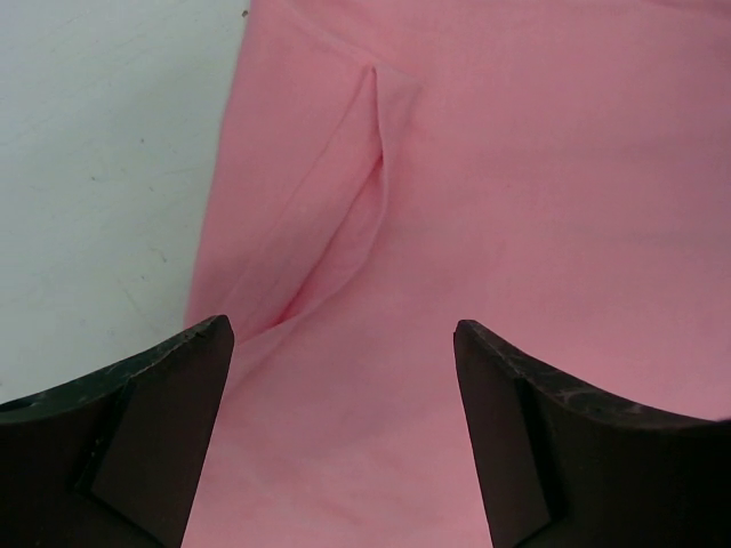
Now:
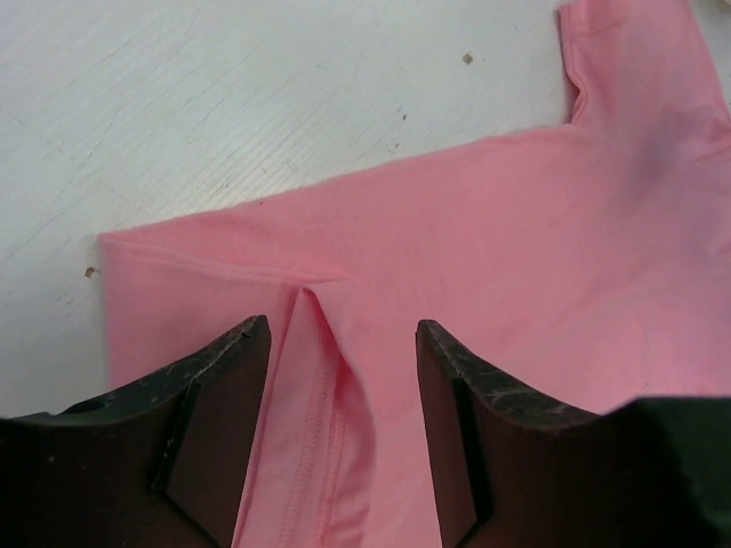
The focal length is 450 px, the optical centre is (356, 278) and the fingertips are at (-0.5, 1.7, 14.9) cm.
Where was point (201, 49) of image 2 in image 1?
out of view
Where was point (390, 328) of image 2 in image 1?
[444, 144]
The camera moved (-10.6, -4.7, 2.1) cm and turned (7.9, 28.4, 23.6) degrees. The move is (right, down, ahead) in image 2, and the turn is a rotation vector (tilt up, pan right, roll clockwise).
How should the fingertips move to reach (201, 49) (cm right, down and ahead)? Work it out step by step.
Match in image 1: out of view, so can't triangulate
Estimated depth ≈ 17.8 cm
Right of the camera ≈ -6.2 cm
Down from the camera ≈ -9.2 cm
Offset = (right, down, depth) - fingertips = (-6.2, -9.2, 17.8) - (-0.5, 1.7, 14.9) = (-5.7, -10.9, 2.9) cm
Between the fingers? no
